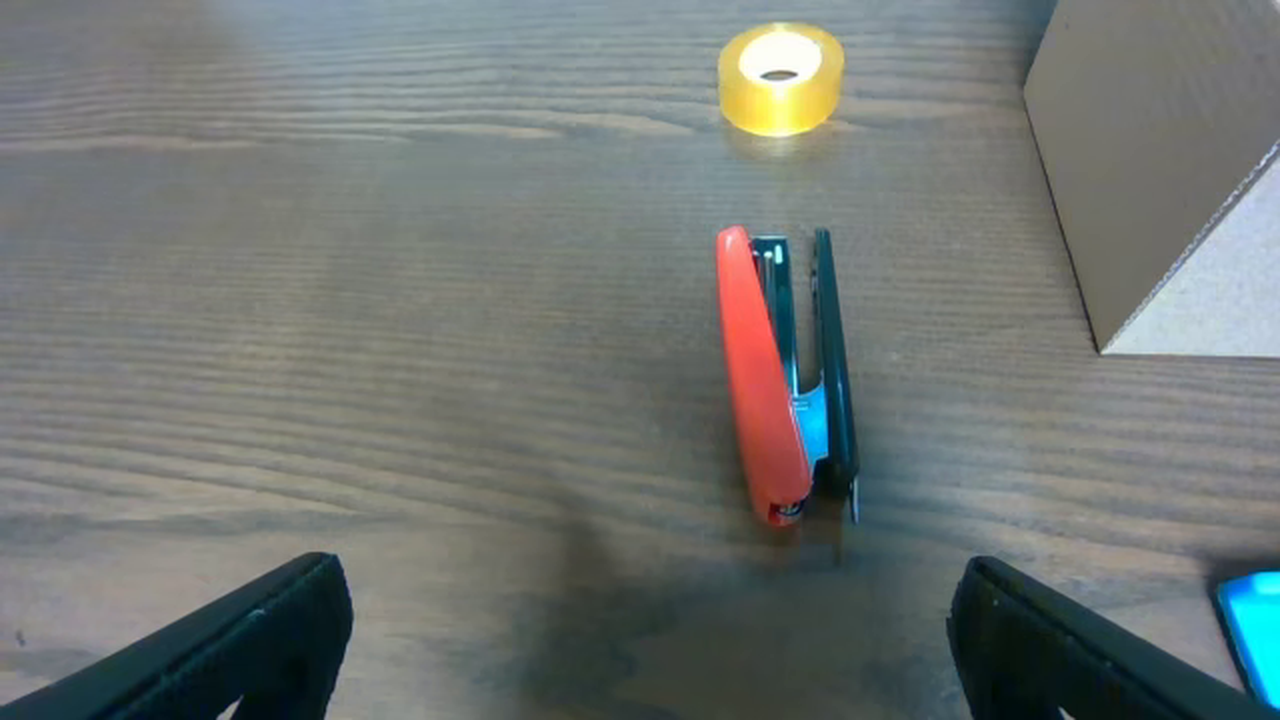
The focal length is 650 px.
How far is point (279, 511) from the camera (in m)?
0.21
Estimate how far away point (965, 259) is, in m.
0.23
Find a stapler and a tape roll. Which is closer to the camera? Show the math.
Stapler: pixel (797, 447), depth ≈ 17.7 cm
Tape roll: pixel (785, 59), depth ≈ 27.6 cm
Comparison: 17.7 < 27.6
Answer: stapler
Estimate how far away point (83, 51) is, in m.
0.40
